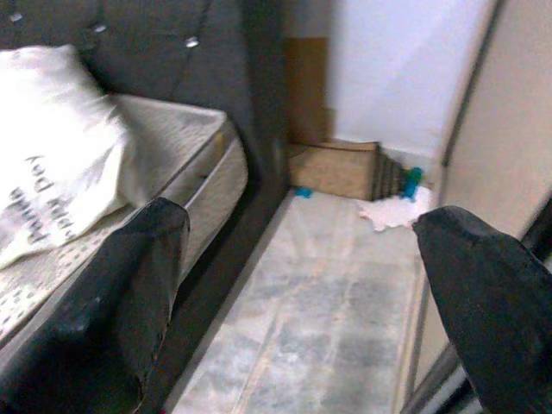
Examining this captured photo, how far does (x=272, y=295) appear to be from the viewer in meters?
0.964

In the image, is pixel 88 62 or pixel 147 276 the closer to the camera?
pixel 147 276

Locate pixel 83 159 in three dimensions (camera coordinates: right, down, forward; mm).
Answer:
(-312, -75, 577)

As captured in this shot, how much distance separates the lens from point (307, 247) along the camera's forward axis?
107.3 centimetres

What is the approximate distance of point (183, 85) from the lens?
2.961 ft

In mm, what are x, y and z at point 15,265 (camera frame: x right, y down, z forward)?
(-420, 98, 576)

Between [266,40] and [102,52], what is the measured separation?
446mm

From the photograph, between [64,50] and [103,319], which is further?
[64,50]

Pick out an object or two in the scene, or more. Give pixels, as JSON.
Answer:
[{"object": "low brown cardboard box", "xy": [335, 168]}]

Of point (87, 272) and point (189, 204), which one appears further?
point (189, 204)

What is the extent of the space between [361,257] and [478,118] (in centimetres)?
47.1

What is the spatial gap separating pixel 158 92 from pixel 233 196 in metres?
0.358

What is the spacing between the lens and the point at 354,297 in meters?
0.942

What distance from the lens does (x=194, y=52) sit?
829 mm

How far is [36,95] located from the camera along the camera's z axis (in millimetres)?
659

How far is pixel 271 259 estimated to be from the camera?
3.454 ft

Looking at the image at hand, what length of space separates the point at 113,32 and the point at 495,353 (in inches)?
40.60

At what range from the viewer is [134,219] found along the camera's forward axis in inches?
3.24
